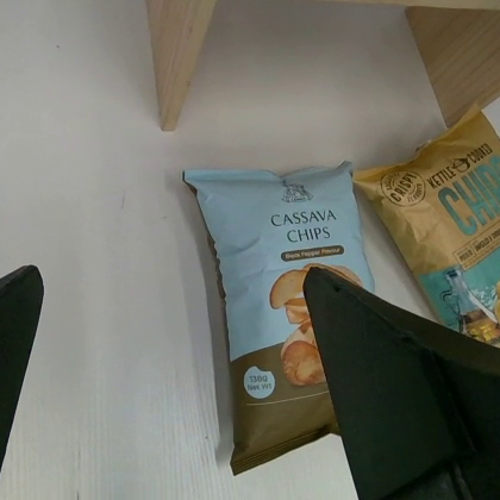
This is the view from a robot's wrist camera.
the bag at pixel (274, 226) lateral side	right
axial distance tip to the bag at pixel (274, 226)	18.6 cm
